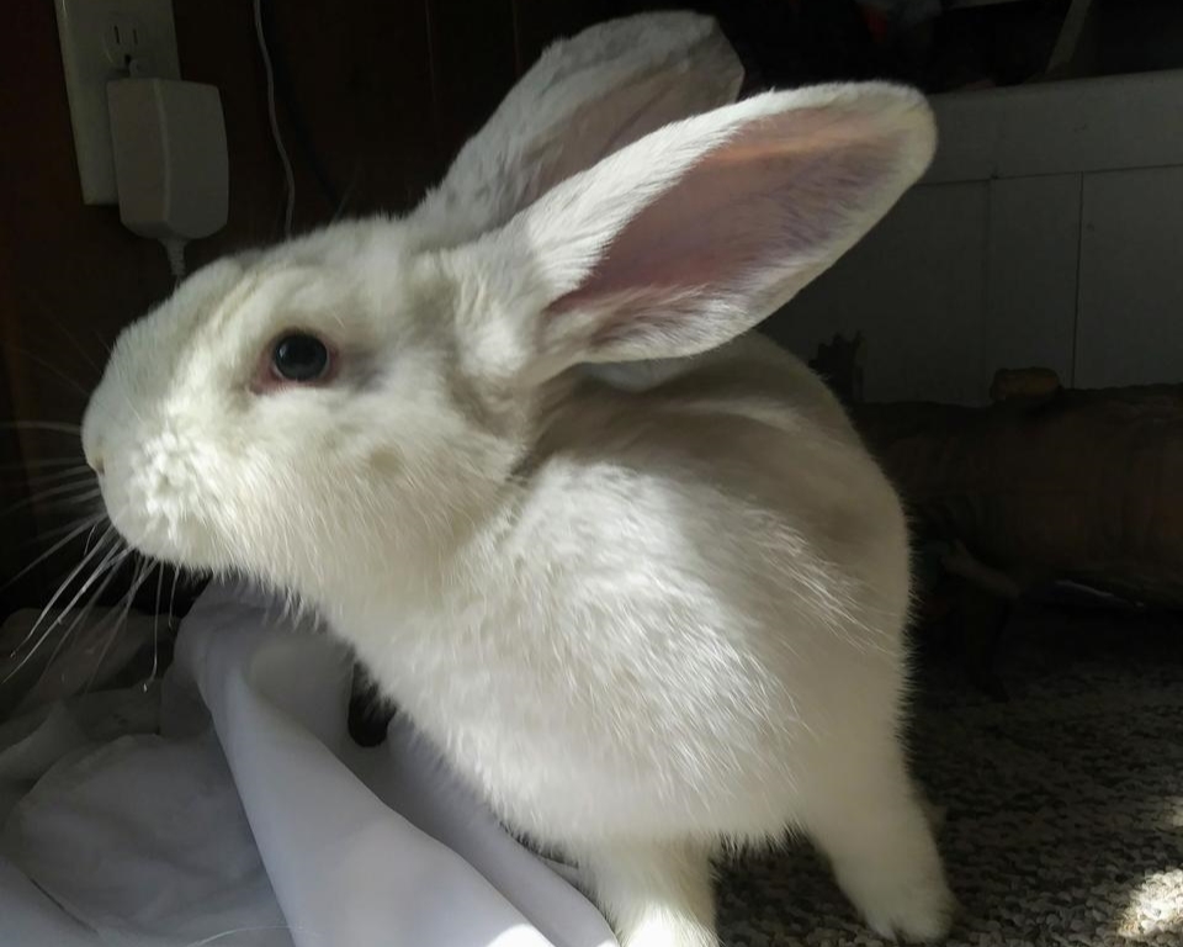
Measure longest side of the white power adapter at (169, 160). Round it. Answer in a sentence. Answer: I'd put the white power adapter at (169, 160) at 4in.
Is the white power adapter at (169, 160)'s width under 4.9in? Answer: yes
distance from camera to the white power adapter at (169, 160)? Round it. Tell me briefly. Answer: Approximately 35in.
